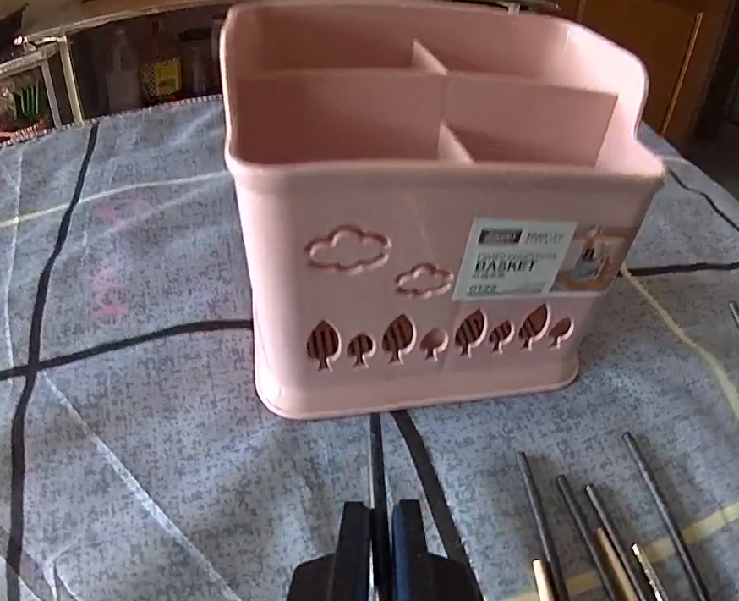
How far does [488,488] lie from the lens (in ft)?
0.596

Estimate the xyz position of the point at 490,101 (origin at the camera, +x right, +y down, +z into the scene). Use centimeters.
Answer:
(4.3, -7.4, 17.7)

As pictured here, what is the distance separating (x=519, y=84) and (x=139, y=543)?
0.212 metres

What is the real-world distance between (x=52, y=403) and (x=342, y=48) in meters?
0.193

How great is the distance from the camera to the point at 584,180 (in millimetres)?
150

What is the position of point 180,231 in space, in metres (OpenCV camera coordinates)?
(-0.109, -0.042, 0.288)

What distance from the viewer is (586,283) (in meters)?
0.186

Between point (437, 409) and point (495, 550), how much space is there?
0.065 m

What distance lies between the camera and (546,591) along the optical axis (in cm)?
15.0

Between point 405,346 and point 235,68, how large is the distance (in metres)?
0.117

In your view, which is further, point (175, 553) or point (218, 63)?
point (218, 63)

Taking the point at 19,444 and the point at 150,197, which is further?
the point at 150,197

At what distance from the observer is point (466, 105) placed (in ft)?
0.581

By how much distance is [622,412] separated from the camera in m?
0.212

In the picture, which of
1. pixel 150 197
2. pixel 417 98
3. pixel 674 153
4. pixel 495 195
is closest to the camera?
pixel 495 195

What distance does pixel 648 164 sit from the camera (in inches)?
6.51

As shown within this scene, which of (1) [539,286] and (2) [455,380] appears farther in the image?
(2) [455,380]

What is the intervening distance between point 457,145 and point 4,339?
0.768 feet

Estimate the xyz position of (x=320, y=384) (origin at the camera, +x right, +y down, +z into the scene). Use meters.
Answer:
(-0.019, 0.033, 0.200)

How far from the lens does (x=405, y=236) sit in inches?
6.22

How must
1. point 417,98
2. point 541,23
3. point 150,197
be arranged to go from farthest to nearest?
point 150,197
point 541,23
point 417,98

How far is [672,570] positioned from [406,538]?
13.5 cm

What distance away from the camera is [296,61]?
0.193m
